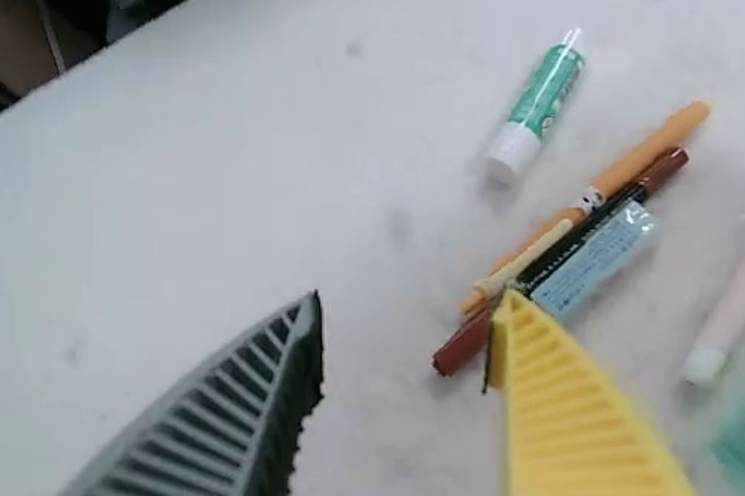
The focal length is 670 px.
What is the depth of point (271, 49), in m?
0.399
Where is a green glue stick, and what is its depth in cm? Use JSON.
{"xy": [514, 146], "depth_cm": 29.8}
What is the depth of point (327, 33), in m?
0.392
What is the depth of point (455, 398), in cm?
26.8
